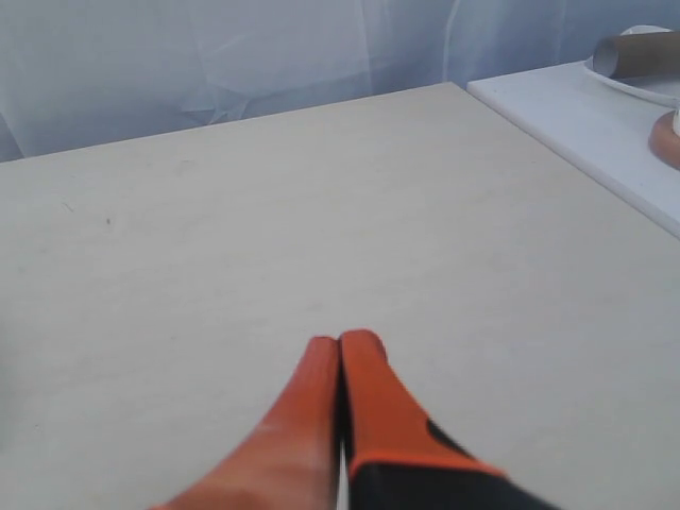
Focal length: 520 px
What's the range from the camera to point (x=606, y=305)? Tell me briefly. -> The distance from the camera to point (x=606, y=305) is 13.9 inches.
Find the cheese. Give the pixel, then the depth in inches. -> I'd need a view that shows the cheese, and this one doesn't.
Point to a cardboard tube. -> (x=638, y=51)
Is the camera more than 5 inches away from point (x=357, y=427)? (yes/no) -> No
